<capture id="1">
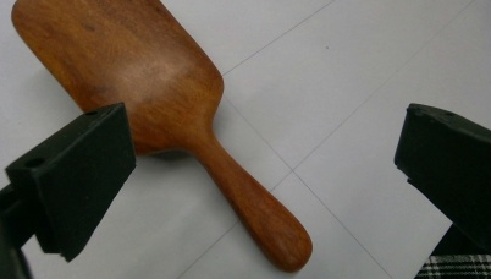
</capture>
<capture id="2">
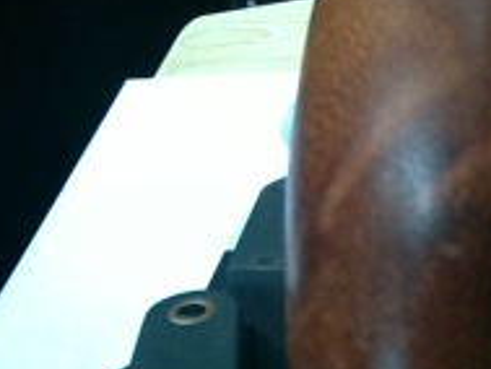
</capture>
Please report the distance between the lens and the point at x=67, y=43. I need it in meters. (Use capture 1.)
0.151 meters
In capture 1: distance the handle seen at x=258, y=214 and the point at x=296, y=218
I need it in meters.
0.037 meters
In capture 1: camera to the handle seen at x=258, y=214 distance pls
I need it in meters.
0.158 meters
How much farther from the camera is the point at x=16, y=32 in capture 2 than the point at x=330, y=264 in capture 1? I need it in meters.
1.017 meters
